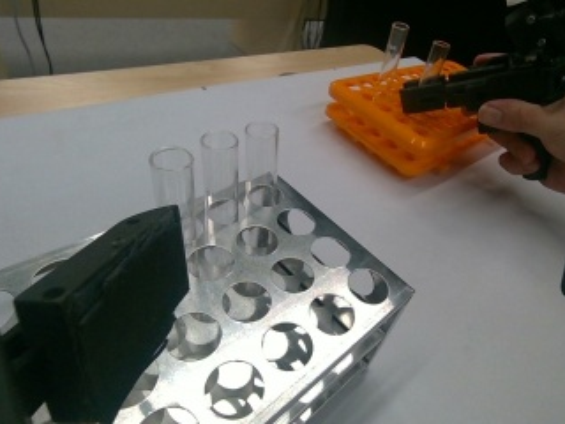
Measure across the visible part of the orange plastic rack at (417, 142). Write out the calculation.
True span ~ 13.4 cm
Edge pixels: (360, 76), (451, 165)
Span in the image = sqrt((451 - 360)**2 + (165 - 76)**2) = 127 px
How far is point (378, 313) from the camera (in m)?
0.16
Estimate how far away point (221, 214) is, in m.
0.18
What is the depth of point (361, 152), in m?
0.39
